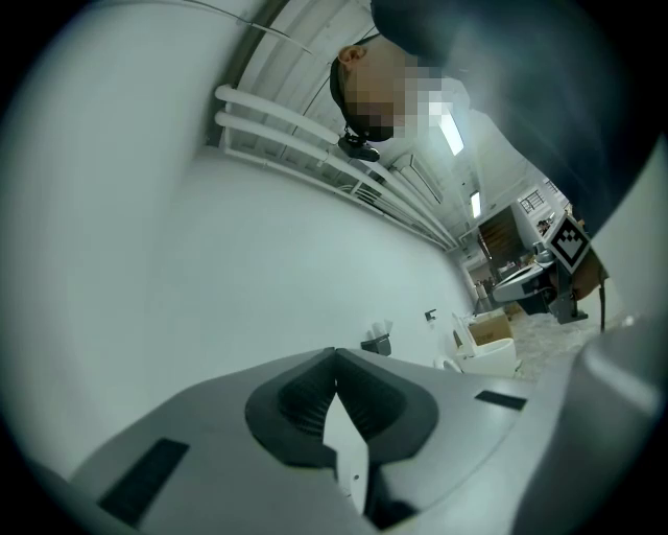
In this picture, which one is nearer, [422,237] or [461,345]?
[461,345]

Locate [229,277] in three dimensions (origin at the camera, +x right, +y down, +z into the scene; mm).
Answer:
(-491, 29, 662)

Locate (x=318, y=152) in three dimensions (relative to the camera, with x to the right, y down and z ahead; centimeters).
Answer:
(-14.7, -118.8, 134.9)

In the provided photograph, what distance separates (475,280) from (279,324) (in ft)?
18.500

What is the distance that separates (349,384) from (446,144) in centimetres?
304.2

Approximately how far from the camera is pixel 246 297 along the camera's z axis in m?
0.674

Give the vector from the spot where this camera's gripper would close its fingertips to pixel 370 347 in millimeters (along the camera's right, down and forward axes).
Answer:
(215, 415, 790)

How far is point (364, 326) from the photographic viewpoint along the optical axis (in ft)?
3.365

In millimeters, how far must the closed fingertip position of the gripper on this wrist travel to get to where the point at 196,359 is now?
679

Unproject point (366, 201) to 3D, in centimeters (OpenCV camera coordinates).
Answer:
(47.8, -100.8, 213.1)

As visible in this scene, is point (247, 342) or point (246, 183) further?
point (246, 183)

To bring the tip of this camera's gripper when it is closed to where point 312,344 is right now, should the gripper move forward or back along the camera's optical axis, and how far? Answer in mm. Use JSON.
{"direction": "forward", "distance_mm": 648}

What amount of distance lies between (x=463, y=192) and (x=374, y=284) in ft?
10.757

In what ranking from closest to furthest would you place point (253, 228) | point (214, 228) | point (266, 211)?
point (214, 228)
point (253, 228)
point (266, 211)

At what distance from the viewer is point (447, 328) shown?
6.205 feet

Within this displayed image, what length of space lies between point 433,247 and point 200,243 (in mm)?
4206

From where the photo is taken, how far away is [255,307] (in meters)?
0.678

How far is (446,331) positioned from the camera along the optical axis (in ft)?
5.968

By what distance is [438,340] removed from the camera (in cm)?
159.6

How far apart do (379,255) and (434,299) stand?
1196 millimetres

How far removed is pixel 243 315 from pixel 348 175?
80.80 inches

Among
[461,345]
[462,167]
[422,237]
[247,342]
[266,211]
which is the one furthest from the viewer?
[422,237]

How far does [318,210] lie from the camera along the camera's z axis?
1370mm

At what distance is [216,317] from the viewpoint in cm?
55.5

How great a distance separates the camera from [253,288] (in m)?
0.711

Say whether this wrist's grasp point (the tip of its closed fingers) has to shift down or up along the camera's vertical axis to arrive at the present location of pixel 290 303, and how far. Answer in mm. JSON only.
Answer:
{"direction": "down", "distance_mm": 116}

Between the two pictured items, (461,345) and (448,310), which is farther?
(448,310)
